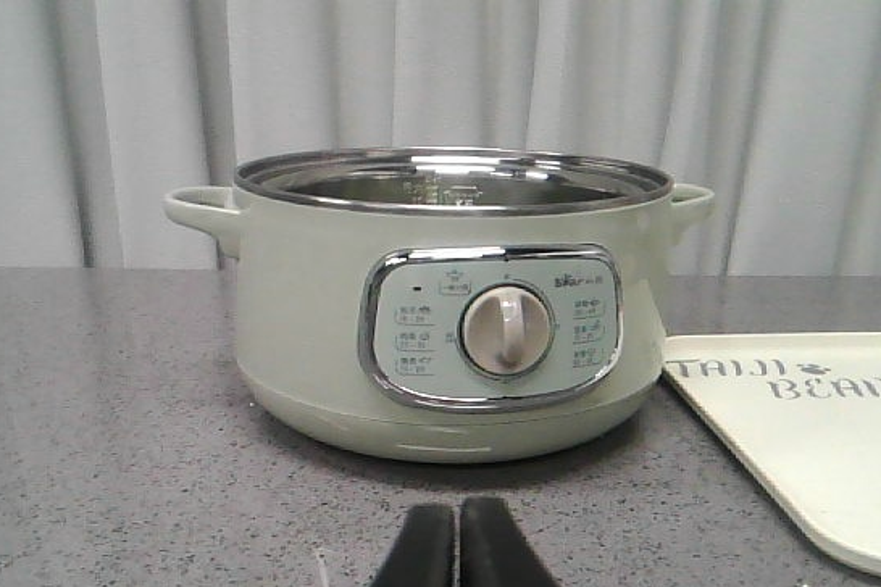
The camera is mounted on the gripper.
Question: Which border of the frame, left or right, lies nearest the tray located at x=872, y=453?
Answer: right

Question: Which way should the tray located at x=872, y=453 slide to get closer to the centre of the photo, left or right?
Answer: left

